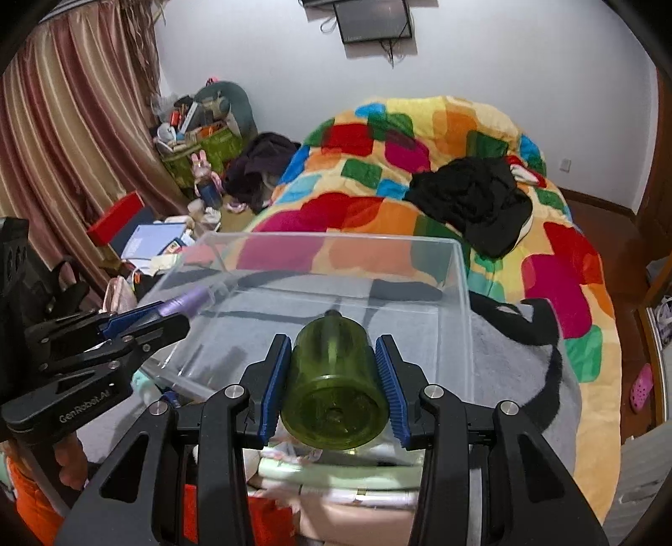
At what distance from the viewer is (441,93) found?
3.739ft

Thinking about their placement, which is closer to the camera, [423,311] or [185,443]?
[185,443]

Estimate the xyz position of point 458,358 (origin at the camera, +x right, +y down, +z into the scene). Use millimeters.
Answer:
(74, 46, 132)

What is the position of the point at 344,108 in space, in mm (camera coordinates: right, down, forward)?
(87, -1084, 1401)

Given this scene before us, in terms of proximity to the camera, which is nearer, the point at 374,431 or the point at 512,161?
the point at 374,431

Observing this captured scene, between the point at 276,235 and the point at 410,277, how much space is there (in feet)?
0.422

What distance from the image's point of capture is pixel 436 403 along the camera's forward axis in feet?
0.224

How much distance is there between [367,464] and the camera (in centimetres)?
14.3

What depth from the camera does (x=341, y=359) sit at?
9.4cm

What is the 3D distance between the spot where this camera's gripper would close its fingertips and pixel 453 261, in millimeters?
120

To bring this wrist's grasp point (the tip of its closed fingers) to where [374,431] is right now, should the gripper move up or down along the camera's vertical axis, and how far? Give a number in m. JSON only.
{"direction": "down", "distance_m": 0.024}

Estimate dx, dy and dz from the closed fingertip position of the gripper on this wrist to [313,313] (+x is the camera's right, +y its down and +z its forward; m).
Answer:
(-0.018, -0.003, 0.125)

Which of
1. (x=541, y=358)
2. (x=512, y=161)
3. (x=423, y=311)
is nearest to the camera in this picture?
(x=541, y=358)

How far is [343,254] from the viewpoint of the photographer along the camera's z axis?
0.230 metres

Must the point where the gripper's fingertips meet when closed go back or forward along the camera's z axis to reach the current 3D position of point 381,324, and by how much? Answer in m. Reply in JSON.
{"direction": "forward", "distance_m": 0.103}

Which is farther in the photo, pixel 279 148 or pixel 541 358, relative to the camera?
pixel 279 148

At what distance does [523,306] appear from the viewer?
0.215 metres

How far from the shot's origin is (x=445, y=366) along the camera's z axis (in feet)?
0.546

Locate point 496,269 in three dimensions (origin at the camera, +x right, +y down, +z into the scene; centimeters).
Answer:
(31.7, -1.7, 42.5)

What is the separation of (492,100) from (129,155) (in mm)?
2334

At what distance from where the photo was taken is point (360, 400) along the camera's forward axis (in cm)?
8.6

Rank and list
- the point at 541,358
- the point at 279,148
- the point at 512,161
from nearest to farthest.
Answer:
the point at 541,358
the point at 512,161
the point at 279,148

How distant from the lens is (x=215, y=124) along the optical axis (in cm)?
143.0

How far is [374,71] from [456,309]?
1607 millimetres

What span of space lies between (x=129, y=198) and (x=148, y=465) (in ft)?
4.029

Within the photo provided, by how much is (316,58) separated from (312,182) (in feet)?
4.027

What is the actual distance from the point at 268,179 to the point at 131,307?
2.151 feet
